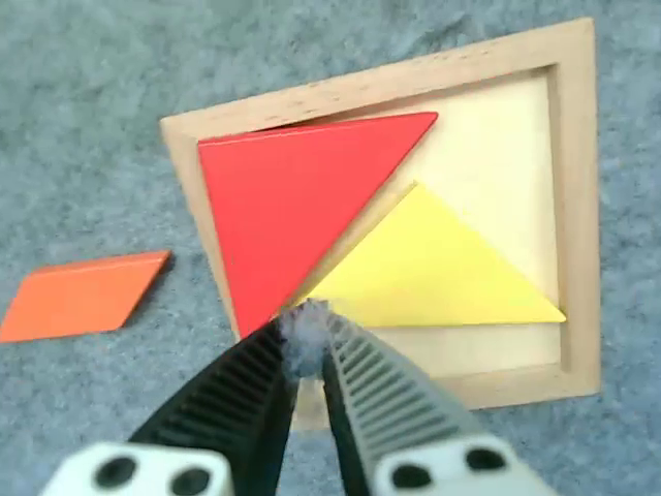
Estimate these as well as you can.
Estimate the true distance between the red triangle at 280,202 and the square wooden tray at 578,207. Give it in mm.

94

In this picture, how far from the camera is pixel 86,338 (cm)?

18.0

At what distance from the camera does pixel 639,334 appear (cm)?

17.0

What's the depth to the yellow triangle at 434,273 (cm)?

15.7

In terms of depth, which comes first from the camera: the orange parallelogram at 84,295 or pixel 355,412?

pixel 355,412

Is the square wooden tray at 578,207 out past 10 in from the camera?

No

